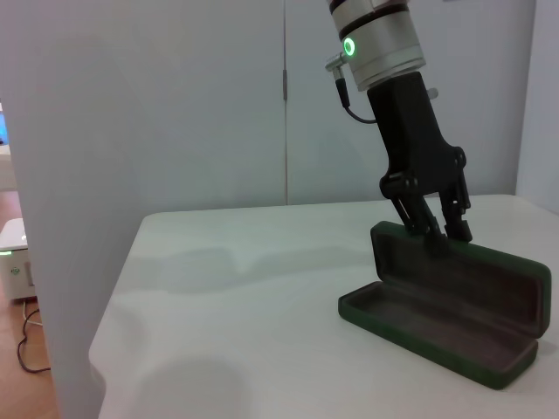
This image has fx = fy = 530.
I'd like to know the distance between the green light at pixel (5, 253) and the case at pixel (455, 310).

about 76.2 inches

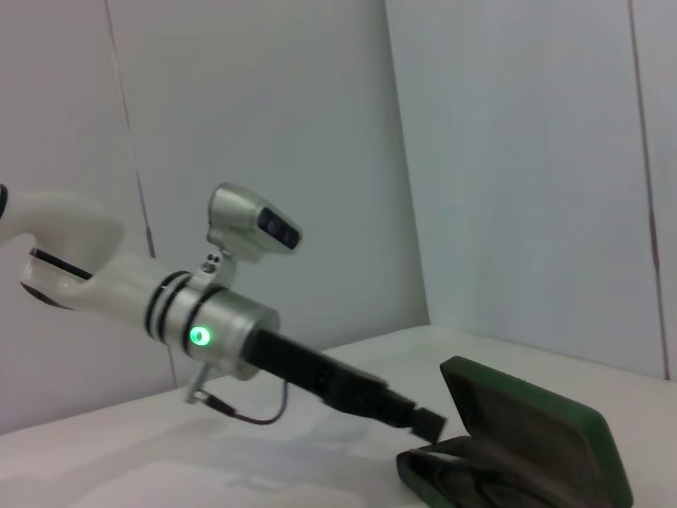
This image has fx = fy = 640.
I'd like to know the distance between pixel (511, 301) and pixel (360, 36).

about 17.5 inches

